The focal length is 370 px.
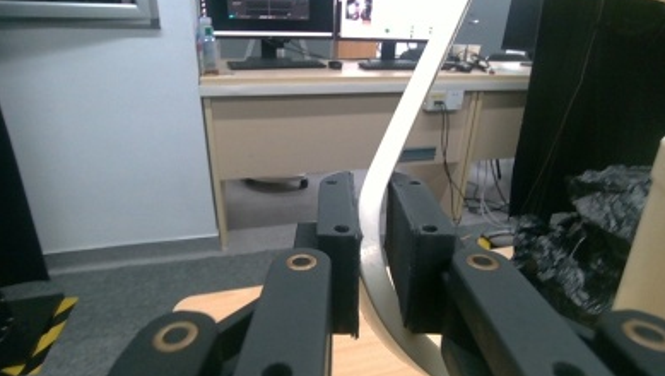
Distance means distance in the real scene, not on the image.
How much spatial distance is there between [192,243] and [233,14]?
3.304ft

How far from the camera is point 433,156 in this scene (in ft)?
5.615

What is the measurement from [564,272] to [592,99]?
51.57 inches

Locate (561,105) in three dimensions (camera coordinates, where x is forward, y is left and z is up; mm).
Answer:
(1386, -863, 313)

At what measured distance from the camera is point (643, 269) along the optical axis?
0.228 metres

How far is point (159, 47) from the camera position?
4.032ft

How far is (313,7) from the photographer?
1668mm

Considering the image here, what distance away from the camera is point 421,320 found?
0.083 m

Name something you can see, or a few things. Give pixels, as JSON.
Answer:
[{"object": "thin band", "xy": [397, 139]}]

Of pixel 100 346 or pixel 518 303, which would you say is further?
pixel 100 346

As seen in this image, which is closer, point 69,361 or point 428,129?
point 69,361

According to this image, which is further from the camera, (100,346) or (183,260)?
(183,260)

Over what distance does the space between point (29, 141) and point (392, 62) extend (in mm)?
1501

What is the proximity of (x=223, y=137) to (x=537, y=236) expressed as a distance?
1231 mm

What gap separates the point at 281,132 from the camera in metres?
1.483

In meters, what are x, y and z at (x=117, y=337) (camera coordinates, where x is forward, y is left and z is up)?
(1.175, 0.683, -0.474)

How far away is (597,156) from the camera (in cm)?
144.5

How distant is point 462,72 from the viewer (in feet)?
5.387
